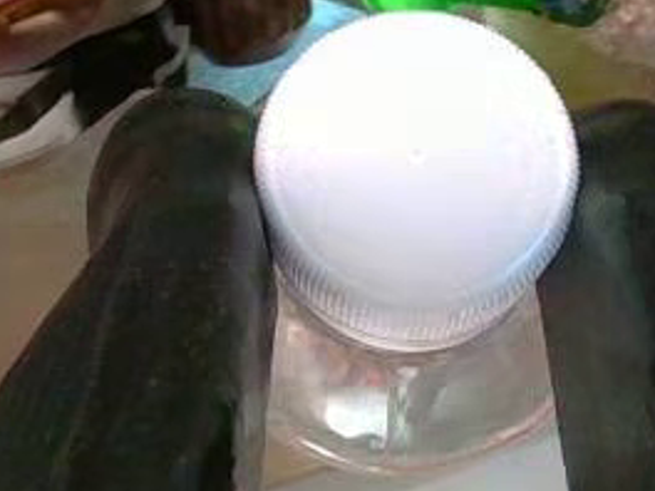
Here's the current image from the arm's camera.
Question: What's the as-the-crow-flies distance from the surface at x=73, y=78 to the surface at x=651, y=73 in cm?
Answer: 21.3

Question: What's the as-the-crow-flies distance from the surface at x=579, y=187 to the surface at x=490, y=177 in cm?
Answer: 0.8

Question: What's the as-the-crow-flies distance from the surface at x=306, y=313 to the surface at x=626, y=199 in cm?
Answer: 3.3

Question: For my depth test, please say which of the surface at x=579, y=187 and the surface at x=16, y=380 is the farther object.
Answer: surface at x=579, y=187

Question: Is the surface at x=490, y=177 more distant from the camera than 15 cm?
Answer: No

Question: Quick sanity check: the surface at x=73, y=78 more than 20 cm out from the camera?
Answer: Yes

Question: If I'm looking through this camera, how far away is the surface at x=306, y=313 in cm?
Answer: 10.0

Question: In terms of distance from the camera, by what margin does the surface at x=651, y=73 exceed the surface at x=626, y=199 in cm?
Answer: 28.3

